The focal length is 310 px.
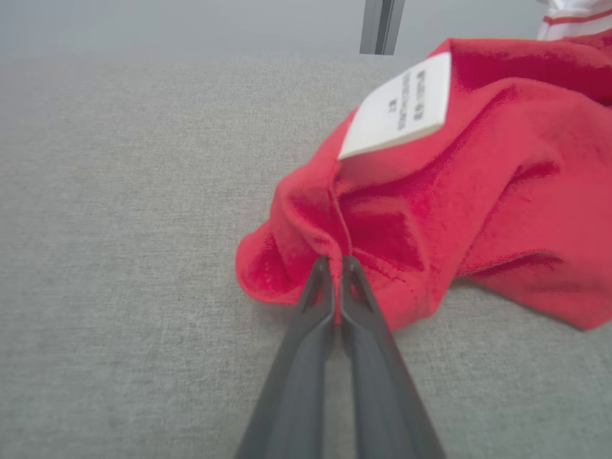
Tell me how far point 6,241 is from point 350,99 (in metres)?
0.218

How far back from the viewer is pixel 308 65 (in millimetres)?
291

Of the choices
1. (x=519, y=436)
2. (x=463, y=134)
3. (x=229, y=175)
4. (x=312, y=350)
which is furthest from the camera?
(x=229, y=175)

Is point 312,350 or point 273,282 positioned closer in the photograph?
point 312,350

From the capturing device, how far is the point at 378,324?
0.071 m

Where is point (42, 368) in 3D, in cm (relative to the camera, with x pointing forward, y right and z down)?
(11.5, -9.3, 4.9)

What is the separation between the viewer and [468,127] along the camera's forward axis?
141 millimetres

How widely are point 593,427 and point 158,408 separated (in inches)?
6.10

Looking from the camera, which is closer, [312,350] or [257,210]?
[312,350]

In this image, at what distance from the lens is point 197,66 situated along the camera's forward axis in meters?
0.284

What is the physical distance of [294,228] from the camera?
4.10 inches

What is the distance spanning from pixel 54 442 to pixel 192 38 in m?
0.628

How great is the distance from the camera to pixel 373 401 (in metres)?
0.059

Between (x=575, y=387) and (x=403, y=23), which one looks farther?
(x=403, y=23)

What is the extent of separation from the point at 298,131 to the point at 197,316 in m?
0.131

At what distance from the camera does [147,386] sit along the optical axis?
0.110 m

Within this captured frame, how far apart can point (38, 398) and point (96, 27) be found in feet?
2.136

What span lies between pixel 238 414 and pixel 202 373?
0.019 m

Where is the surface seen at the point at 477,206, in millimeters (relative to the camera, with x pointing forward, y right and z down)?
(124, 72, -10)

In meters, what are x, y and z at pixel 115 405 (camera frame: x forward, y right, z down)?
(0.107, -0.063, 0.059)

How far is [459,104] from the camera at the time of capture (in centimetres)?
14.6

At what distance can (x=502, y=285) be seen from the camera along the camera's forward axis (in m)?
0.125

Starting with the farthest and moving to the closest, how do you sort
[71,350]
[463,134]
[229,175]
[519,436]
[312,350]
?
[229,175] > [463,134] > [71,350] > [519,436] > [312,350]
